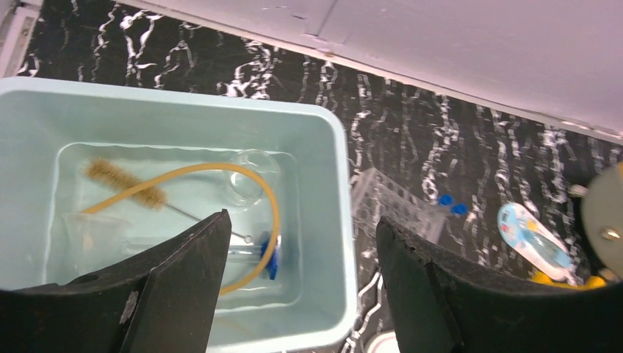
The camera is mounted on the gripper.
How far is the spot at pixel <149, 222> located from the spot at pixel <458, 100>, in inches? Approximately 20.9 in.
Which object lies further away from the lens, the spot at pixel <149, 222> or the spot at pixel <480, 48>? The spot at pixel <480, 48>.
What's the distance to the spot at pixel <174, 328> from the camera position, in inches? Approximately 3.4 in.
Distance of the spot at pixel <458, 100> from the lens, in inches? Approximately 22.3 in.
